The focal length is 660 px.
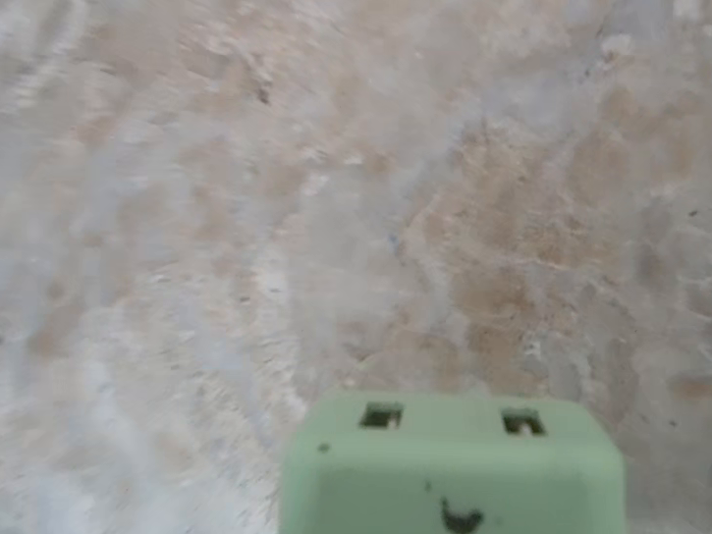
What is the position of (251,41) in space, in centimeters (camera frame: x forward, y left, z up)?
(14.8, 2.3, 4.7)

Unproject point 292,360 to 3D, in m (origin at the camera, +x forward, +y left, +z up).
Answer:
(0.146, 0.013, -0.018)

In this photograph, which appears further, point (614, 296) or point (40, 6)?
point (40, 6)

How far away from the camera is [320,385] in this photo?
5.68 inches

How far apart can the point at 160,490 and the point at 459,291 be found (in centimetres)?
7.6

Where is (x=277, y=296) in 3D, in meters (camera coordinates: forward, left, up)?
(0.146, 0.016, -0.006)

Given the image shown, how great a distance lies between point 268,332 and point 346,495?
72 millimetres

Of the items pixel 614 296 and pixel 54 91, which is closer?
pixel 614 296

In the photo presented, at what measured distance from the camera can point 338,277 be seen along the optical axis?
0.470 ft

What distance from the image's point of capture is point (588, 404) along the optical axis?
132 mm

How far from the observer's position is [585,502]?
0.075m

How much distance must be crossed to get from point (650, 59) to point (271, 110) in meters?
0.082

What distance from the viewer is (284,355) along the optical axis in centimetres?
14.6

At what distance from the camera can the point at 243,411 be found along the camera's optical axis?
0.486 feet

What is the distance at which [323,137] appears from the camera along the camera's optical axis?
0.144 meters

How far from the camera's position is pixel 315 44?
14.4cm

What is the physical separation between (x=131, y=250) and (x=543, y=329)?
0.300ft

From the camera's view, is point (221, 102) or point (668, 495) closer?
point (668, 495)

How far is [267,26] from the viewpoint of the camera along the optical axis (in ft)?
0.482

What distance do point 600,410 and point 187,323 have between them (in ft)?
0.293
